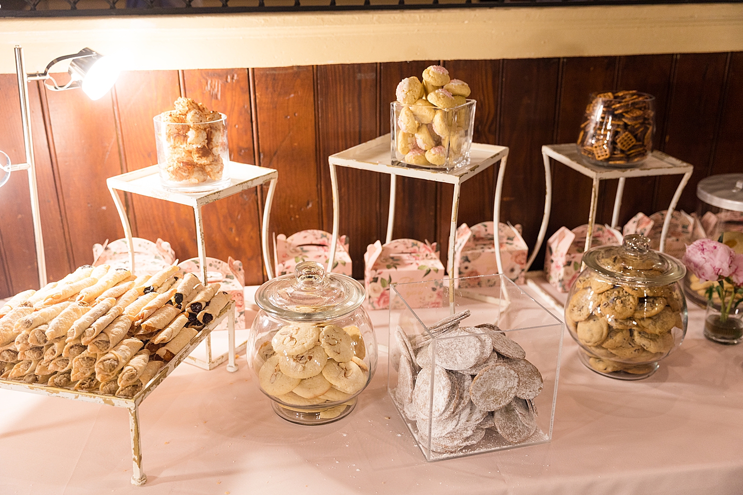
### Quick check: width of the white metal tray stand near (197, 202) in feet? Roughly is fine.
1 foot

